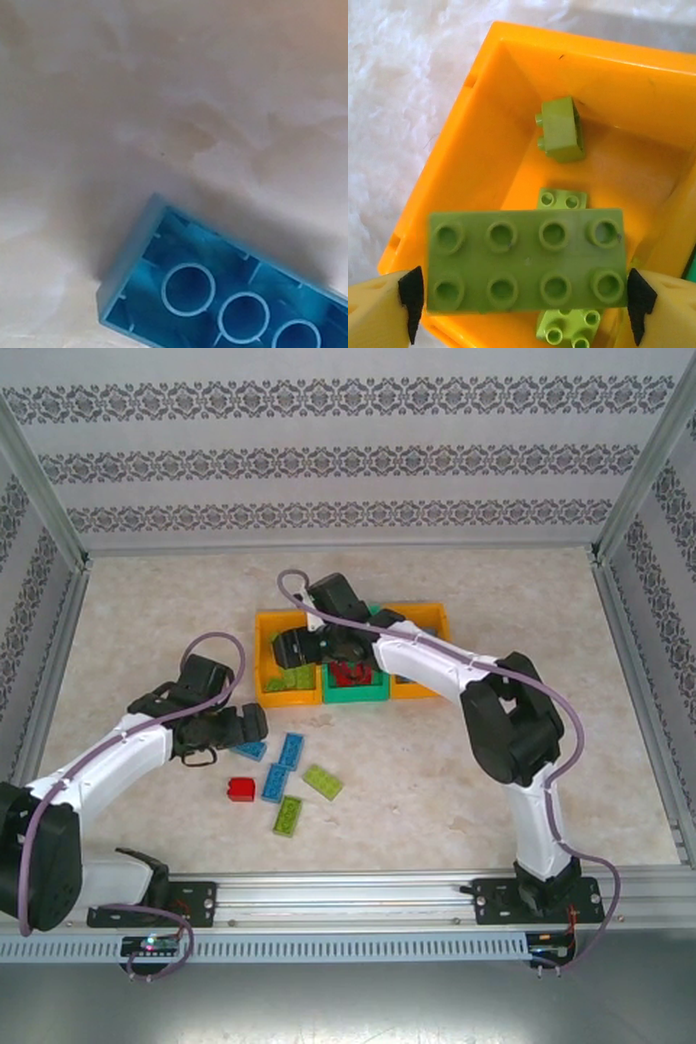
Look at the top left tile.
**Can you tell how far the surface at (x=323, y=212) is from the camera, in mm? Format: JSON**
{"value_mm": 158}

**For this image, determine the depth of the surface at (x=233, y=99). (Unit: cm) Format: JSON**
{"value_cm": 15}

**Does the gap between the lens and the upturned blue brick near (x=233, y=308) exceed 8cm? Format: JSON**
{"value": true}

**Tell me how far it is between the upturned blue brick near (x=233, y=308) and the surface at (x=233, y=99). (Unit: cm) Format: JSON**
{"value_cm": 6}

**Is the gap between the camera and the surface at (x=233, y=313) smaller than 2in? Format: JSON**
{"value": false}

